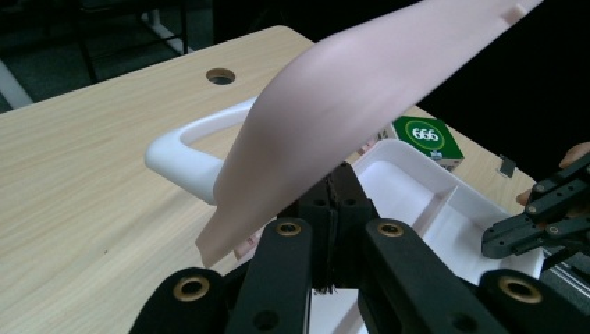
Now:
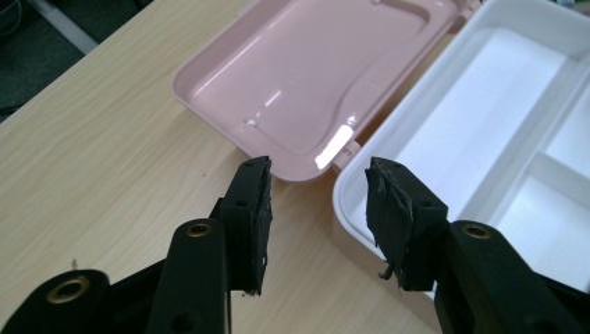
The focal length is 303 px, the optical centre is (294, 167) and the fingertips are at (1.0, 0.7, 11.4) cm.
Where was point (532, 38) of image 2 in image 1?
[412, 175]
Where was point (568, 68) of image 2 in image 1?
[434, 202]
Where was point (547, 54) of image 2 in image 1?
[421, 189]
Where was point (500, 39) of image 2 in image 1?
[390, 171]
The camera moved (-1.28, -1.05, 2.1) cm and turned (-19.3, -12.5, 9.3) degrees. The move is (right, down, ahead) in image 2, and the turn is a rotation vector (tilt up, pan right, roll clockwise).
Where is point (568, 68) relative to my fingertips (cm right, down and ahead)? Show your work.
In image 1: (434, 202)
Lens distortion: small
Without the rotation = (434, 202) rotated by (19.3, 12.5, -9.3) degrees = (527, 62)
Shift in x = 527 - 568 = -41 px
Pixels from centre = 527 - 294 = 233 px
Depth = (focal length × move right - pixels from centre × move ahead) / shift = (303 × (-1.28) - 233 × 2.1) / (-41) = (-387.84 - 489.3) / (-41) = -877.14 / (-41) = 21.4 cm
Right of the camera = (x - centre x) × depth / focal length = (568 - 294) × 21.4 / 303 = 19.4 cm
Down from the camera = (y - centre y) × depth / focal length = (68 - 167) × 21.4 / 303 = -7.0 cm
From the fingertips = (right, down, depth) - fingertips = (19.4, -7.0, 21.4) - (1.0, 0.7, 11.4) = (18.4, -7.7, 10.0) cm
If I closed now, would that point be between the fingertips? no
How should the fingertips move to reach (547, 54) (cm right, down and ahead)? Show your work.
In image 1: (421, 189)
Lens distortion: small, but the shift is too small to rely on once the turn is undone
Estimated depth ≈ 22.3 cm
Right of the camera ≈ 18.8 cm
Down from the camera ≈ -8.4 cm
From the fingertips = (right, down, depth) - fingertips = (18.8, -8.4, 22.3) - (1.0, 0.7, 11.4) = (17.8, -9.1, 10.9) cm
If I closed now, would that point be between the fingertips? no
